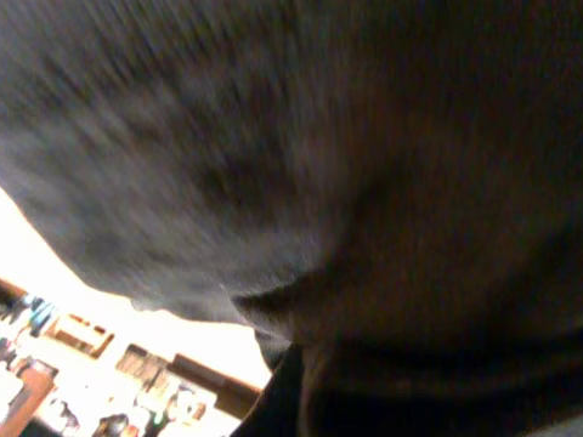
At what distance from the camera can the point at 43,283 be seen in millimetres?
386

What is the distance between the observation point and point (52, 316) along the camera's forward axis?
174.1cm

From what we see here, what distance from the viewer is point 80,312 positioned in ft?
1.397

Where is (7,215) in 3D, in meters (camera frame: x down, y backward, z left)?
(-0.002, -0.244, 0.167)

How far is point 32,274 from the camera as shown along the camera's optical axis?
37.5 centimetres

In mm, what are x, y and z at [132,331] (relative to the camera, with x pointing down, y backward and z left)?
(106, -378, 147)

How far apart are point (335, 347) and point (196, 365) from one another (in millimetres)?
300

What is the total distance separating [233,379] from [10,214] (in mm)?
204

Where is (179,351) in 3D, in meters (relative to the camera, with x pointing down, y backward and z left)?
(0.116, -0.350, 0.097)

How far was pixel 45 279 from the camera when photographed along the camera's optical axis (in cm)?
36.7

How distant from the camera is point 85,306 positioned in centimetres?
38.6

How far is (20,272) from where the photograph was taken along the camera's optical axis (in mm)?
391

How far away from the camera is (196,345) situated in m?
0.302

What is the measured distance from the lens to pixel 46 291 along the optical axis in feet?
1.363
